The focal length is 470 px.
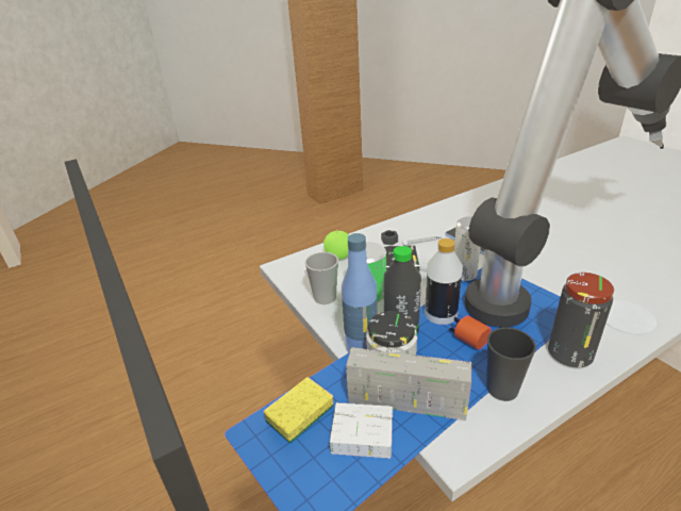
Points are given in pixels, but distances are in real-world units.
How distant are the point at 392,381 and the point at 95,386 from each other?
64.45 inches

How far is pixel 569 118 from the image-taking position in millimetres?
741

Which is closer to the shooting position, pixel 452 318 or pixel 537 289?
pixel 452 318

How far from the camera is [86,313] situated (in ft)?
7.58

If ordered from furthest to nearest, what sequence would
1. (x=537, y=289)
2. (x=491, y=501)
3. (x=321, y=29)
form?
(x=321, y=29) → (x=491, y=501) → (x=537, y=289)

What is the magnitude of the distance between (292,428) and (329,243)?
48.4 centimetres

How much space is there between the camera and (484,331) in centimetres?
82.5

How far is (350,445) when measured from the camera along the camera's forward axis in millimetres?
667

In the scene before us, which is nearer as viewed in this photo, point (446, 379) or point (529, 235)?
point (446, 379)

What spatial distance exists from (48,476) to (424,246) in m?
1.47

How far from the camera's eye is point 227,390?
1848 mm

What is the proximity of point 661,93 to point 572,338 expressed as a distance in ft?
1.46

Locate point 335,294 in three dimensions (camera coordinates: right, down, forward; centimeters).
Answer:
(-1.0, 8.1, 98.1)

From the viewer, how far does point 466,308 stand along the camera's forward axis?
92.7 cm

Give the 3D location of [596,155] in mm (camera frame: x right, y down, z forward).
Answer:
(844, -328, 1553)

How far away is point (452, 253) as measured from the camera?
2.768 ft

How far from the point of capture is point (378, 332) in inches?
29.41
